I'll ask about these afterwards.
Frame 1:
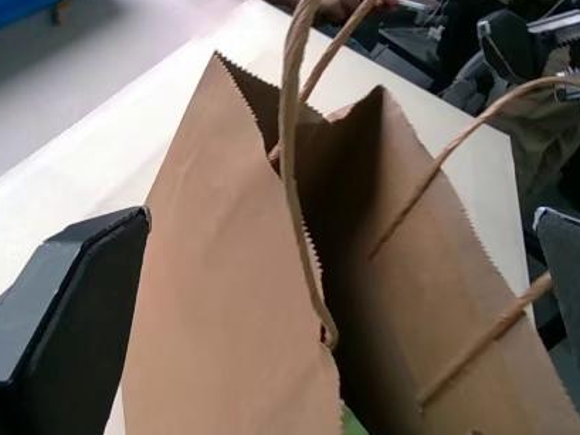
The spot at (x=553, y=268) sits 4 in from the camera.
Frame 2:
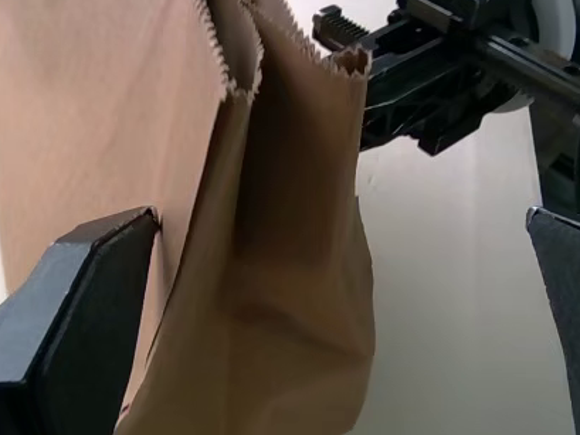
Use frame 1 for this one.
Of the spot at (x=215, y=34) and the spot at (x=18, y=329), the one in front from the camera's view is the spot at (x=18, y=329).
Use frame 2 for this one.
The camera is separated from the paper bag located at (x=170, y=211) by 4 in.
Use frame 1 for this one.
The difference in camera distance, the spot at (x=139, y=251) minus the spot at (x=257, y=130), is -3 in.
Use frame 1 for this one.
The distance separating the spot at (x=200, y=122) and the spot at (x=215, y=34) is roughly 15 in.
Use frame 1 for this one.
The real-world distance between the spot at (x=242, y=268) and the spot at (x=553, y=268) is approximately 4 in.
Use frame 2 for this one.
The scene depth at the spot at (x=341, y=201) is 4 in.
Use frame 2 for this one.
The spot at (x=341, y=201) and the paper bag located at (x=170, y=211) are 1 in apart.
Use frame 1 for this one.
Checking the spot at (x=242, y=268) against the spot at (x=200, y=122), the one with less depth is the spot at (x=242, y=268).
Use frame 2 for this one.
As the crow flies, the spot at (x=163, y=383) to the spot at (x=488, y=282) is 9 in.
